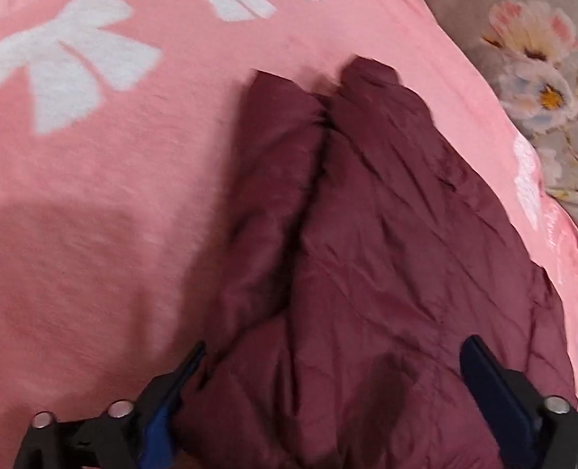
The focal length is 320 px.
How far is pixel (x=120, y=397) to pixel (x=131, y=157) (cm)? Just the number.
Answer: 10.6
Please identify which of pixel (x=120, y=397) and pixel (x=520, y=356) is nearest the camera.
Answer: pixel (x=120, y=397)
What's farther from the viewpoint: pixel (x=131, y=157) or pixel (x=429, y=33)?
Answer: pixel (x=429, y=33)
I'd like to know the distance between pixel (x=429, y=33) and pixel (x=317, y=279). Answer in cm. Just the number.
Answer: 61.5
